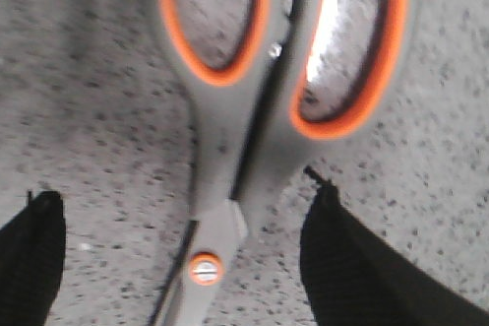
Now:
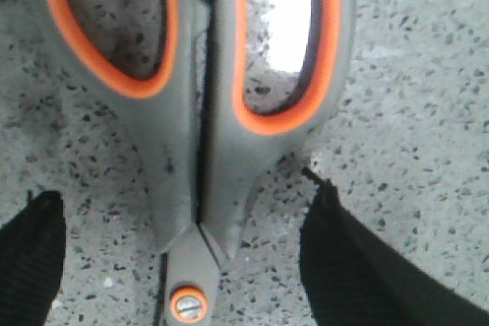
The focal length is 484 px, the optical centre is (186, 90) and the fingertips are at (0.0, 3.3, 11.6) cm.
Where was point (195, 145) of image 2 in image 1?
[247, 134]
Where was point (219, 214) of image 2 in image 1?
[253, 196]
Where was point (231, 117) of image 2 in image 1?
[285, 118]
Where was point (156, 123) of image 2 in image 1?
[220, 109]
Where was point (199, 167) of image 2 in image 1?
[245, 154]
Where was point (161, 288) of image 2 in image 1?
[182, 251]
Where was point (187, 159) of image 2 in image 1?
[239, 144]
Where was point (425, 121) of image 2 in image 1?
[440, 155]
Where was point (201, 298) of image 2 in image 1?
[218, 266]
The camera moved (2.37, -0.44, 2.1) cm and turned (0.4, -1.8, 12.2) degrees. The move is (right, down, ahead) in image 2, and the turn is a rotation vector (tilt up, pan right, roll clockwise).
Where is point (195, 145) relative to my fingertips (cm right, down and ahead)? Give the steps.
Match in image 1: (247, 134)
Lens distortion: small
Corrected for the turn = (247, 134) rotated by (-0.4, 1.8, -12.2) degrees = (271, 122)
Shift in x = 271 - 195 = 76 px
Pixels from centre = 271 - 186 = 85 px
Depth = (focal length * move right - pixels from centre * move ahead) / shift = (484 * 2.37 - 85 * 2.1) / 76 = (1147.08 - 178.5) / 76 = 968.58 / 76 = 12.7 cm
Right of the camera = (x - centre x) * depth / focal length = (195 - 186) * 12.7 / 484 = 0.2 cm
Down from the camera = (y - centre y) * depth / focal length = (145 - 90) * 12.7 / 484 = 1.4 cm
Offset = (right, down, depth) - fingertips = (0.2, 1.4, 12.7) - (0.0, 3.3, 11.6) = (0.2, -1.9, 1.1) cm
Is that point where the fingertips would close? no
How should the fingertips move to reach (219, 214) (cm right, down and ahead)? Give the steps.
Match in image 1: (253, 196)
Lens distortion: small
Corrected for the turn = (253, 196) rotated by (-0.4, 1.8, -12.2) degrees = (290, 182)
Shift in x = 290 - 219 = 71 px
Pixels from centre = 290 - 186 = 104 px
Depth = (focal length * move right - pixels from centre * move ahead) / shift = (484 * 2.37 - 104 * 2.1) / 71 = (1147.08 - 218.4) / 71 = 928.68 / 71 = 13.1 cm
Right of the camera = (x - centre x) * depth / focal length = (219 - 186) * 13.1 / 484 = 0.9 cm
Down from the camera = (y - centre y) * depth / focal length = (214 - 90) * 13.1 / 484 = 3.4 cm
Offset = (right, down, depth) - fingertips = (0.9, 3.4, 13.1) - (0.0, 3.3, 11.6) = (0.9, 0.1, 1.5) cm
Is that point where the fingertips would close? maybe
